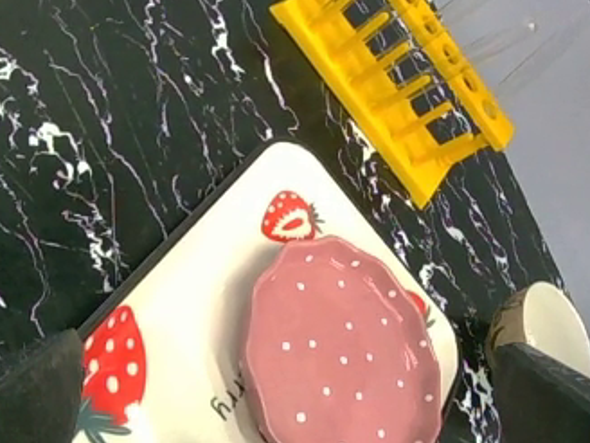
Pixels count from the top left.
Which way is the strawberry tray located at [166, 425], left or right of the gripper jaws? Left.
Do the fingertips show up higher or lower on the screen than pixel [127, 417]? Higher.
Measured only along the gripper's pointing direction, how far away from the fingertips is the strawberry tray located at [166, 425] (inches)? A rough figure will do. 5in.
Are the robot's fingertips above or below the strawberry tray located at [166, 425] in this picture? Above.
